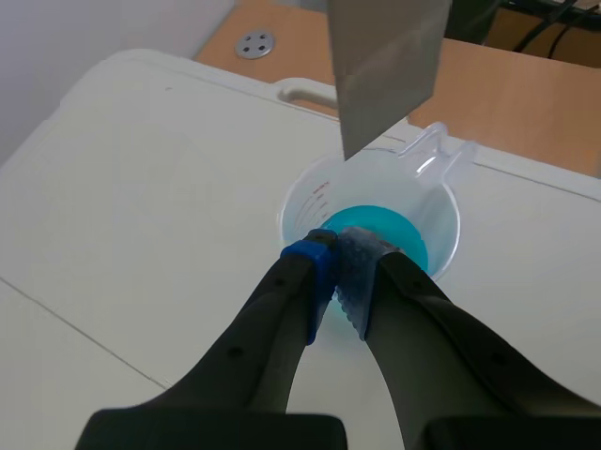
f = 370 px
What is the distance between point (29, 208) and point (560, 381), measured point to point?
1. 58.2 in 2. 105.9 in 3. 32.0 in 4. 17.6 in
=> 4.
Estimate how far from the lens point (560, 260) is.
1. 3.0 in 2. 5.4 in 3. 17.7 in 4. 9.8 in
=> 4.
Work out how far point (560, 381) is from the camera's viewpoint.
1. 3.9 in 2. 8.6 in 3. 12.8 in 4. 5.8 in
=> 2.
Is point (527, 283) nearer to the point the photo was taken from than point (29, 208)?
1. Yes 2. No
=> 1.
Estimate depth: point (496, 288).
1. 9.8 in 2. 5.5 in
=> 1.
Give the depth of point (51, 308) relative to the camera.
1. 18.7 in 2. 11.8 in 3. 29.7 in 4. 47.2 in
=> 2.
